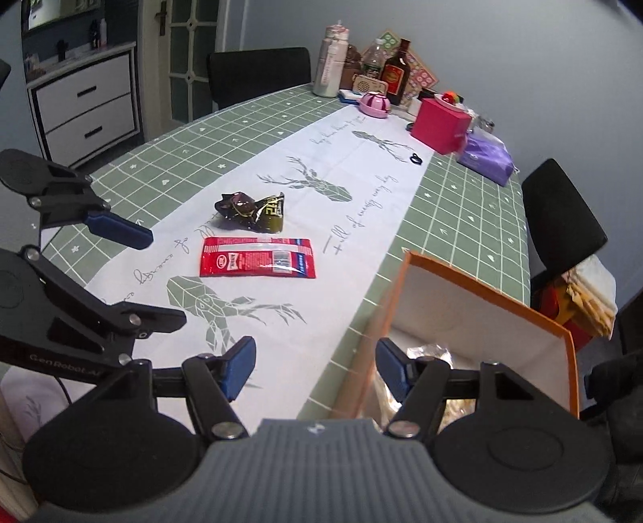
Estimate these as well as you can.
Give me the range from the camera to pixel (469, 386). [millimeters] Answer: 76
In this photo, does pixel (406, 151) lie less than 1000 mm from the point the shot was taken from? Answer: Yes.
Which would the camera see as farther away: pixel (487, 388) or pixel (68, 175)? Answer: pixel (68, 175)
